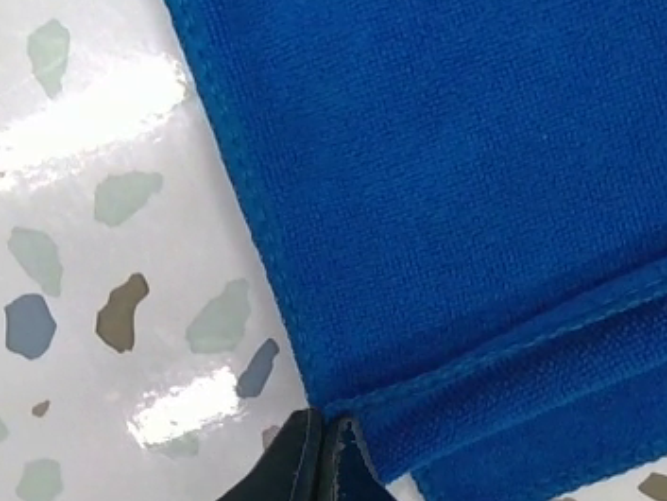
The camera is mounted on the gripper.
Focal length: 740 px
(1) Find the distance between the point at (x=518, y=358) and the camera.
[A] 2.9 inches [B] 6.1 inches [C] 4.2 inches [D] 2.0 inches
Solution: [B]
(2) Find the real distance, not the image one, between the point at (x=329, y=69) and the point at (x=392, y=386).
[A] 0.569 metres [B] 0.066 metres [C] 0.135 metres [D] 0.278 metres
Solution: [B]
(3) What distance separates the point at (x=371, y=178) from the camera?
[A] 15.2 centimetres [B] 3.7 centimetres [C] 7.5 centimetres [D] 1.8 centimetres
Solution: [A]
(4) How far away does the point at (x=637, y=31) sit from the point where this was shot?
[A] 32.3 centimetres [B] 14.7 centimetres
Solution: [B]
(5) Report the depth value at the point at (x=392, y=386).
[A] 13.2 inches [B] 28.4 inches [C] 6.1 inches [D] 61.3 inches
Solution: [C]
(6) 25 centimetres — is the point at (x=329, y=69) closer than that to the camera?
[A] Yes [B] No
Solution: [A]
